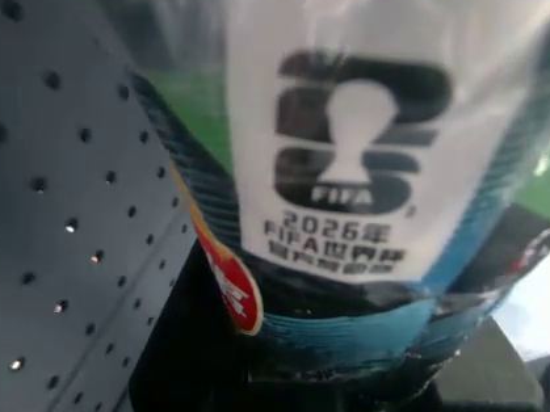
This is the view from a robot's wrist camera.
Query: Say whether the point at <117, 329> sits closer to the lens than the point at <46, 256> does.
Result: No.
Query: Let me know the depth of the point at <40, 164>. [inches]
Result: Roughly 5.5in.
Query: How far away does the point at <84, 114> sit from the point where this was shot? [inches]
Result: About 6.1in.
